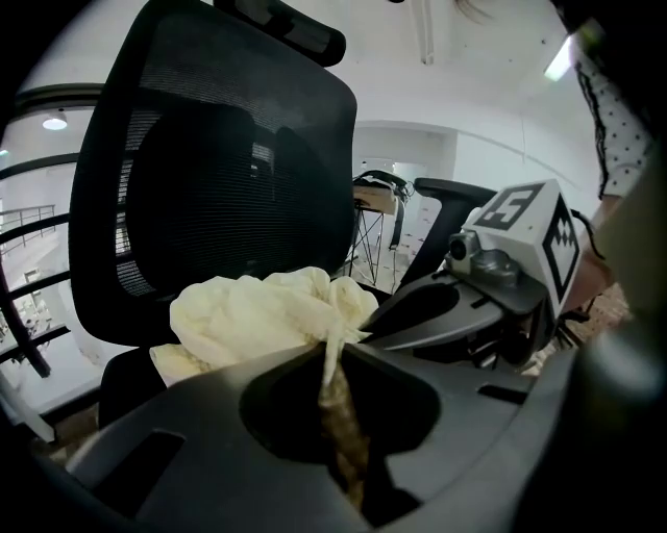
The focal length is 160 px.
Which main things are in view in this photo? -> The photo shows a black office chair, a crumpled cream-coloured item, grey gripper parts, a white block with black patterns, and part of a person.
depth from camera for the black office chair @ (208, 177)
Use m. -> 0.147
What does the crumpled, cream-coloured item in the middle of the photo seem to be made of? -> Thin fabric
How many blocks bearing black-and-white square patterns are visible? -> One
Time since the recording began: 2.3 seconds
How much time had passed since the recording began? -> The time elapsed since the recording began was 2.3 seconds.
